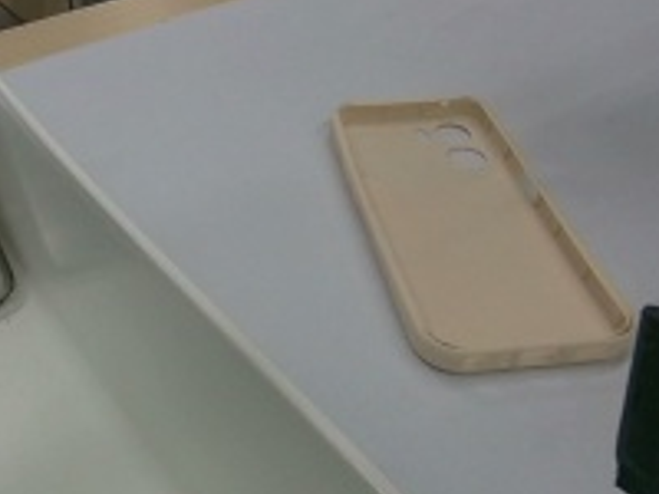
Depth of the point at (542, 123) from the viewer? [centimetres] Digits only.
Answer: 39.8
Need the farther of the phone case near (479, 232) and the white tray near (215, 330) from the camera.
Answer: phone case
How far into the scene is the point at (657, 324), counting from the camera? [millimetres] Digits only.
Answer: 90
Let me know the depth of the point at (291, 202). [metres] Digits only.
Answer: 0.325
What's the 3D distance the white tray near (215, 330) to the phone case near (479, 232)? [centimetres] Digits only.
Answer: 19.9
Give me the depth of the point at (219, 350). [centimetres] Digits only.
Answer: 14.3
